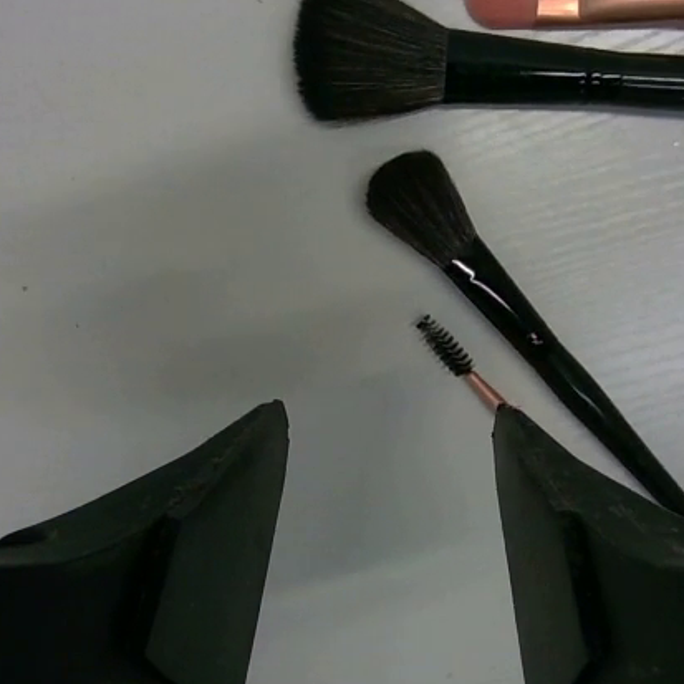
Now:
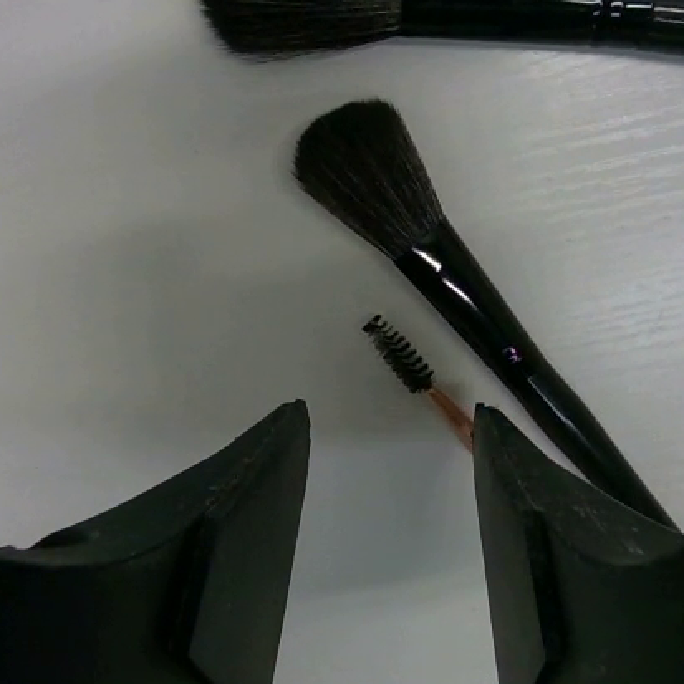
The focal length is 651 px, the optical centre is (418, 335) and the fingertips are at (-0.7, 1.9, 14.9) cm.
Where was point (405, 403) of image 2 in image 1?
[448, 386]
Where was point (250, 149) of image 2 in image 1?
[331, 189]
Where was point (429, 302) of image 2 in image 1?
[470, 300]
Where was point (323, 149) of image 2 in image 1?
[390, 185]
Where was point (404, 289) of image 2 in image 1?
[450, 291]
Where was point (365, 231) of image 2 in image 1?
[421, 246]
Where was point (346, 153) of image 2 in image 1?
[407, 188]
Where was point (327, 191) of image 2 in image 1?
[392, 216]
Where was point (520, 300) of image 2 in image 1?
[539, 298]
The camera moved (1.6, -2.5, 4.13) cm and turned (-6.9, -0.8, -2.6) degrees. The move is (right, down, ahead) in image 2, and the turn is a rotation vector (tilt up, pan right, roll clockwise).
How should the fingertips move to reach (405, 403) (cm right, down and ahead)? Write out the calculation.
In image 1: (448, 386)
Lens distortion: small
Corrected for the turn = (448, 386) rotated by (6.9, 0.8, 2.6) degrees = (456, 309)
Disparity in y = 309 − 403 = -94 px
Pixels from centre = 309 − 335 = -26 px
Depth = (focal length × move down − pixels from centre × move ahead) ÷ disparity = (651 × (-2.5) − (-26) × 4.13) ÷ (-94) = (-1627.5 − (-107.38)) ÷ (-94) = -1520.12 ÷ (-94) = 16.2 cm
Right of the camera = (x − centre x) × depth ÷ focal length = (405 − 418) × 16.2 ÷ 651 = -0.3 cm
Down from the camera = (y − centre y) × depth ÷ focal length = (403 − 335) × 16.2 ÷ 651 = 1.7 cm
Offset = (right, down, depth) − fingertips = (-0.3, 1.7, 16.2) − (-0.7, 1.9, 14.9) = (0.4, -0.2, 1.3) cm
Would closing now pinch that exact spot? maybe
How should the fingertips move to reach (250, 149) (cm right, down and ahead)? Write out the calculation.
In image 1: (331, 189)
Lens distortion: small
Corrected for the turn = (331, 189) rotated by (6.9, 0.8, 2.6) degrees = (346, 101)
Disparity in x = 346 − 250 = 96 px
Pixels from centre = 346 − 418 = -72 px
Depth = (focal length × move right − pixels from centre × move ahead) ÷ disparity = (651 × 1.6 − (-72) × 4.13) ÷ 96 = (1041.6 − (-297.36)) ÷ 96 = 1338.96 ÷ 96 = 13.9 cm
Right of the camera = (x − centre x) × depth ÷ focal length = (250 − 418) × 13.9 ÷ 651 = -3.6 cm
Down from the camera = (y − centre y) × depth ÷ focal length = (149 − 335) × 13.9 ÷ 651 = -4.0 cm
Offset = (right, down, depth) − fingertips = (-3.6, -4.0, 13.9) − (-0.7, 1.9, 14.9) = (-2.9, -5.9, -1.0) cm
Would closing now pinch that exact spot? no
